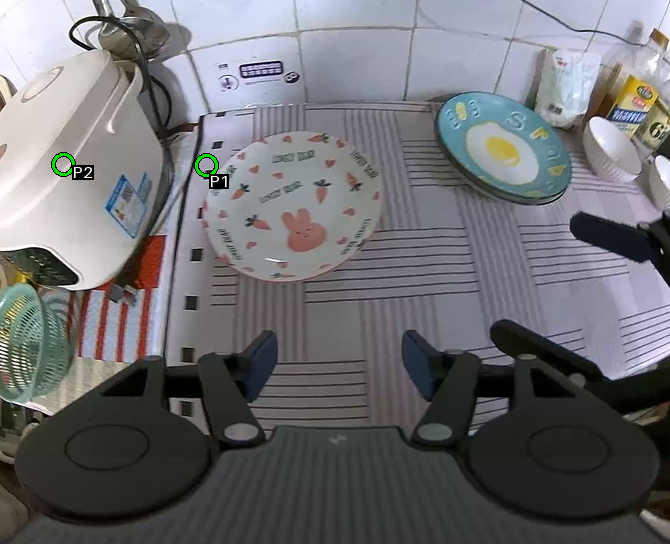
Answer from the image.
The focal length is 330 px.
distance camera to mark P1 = 40.0 centimetres
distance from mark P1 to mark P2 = 21.5 centimetres
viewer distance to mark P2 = 20.1 centimetres
